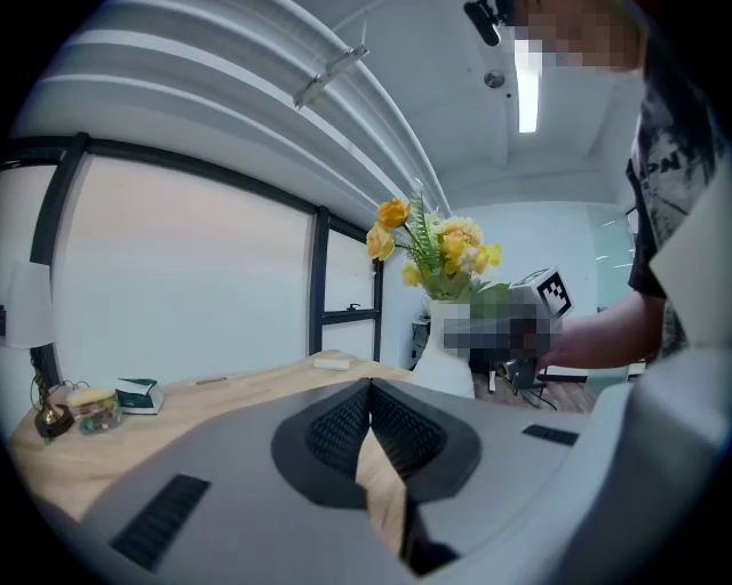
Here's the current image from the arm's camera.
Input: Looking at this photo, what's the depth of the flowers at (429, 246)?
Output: About 20.9 centimetres.
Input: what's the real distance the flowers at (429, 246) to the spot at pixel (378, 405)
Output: About 18.7 centimetres.
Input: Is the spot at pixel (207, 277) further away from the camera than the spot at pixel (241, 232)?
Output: No.
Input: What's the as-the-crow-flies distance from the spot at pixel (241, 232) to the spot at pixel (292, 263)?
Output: About 39.7 centimetres.
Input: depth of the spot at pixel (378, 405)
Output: About 9.3 centimetres.
